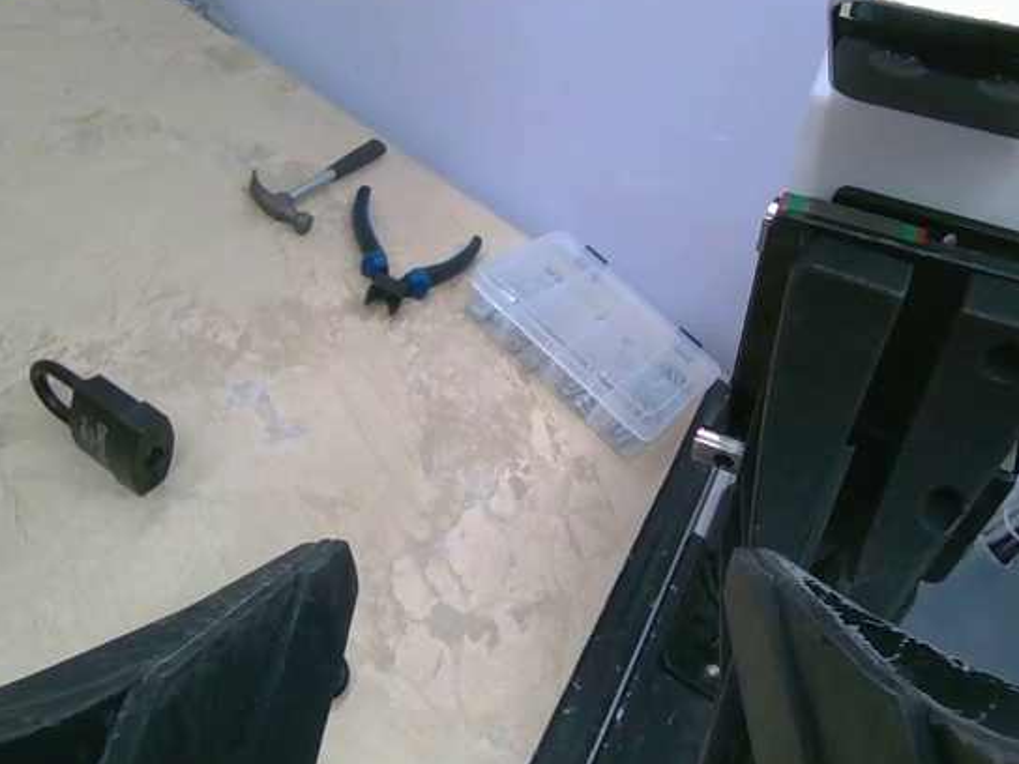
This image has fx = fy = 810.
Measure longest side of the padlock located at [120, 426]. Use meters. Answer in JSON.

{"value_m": 0.090}

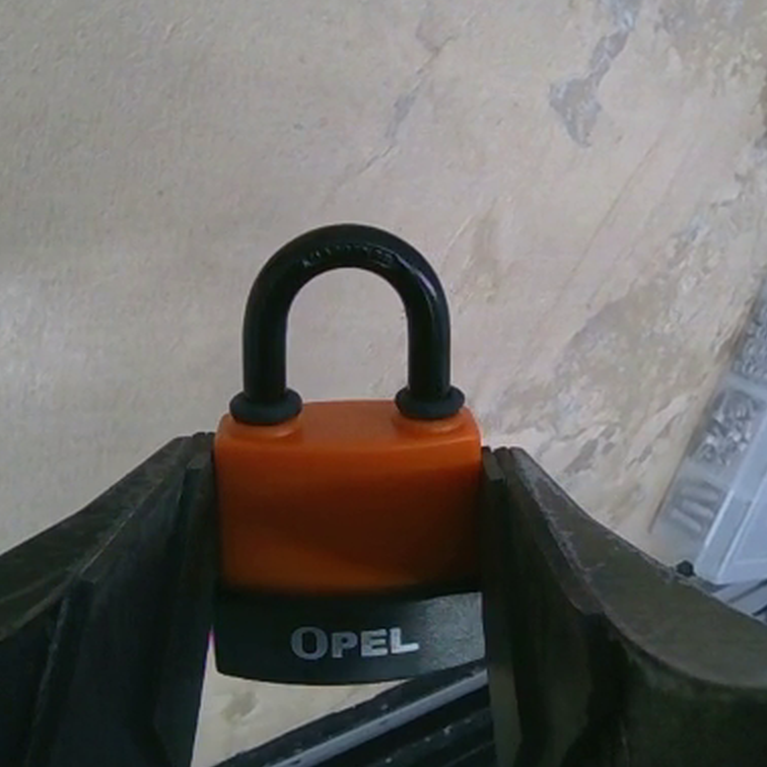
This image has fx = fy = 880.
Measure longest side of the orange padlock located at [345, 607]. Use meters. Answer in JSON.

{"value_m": 0.070}

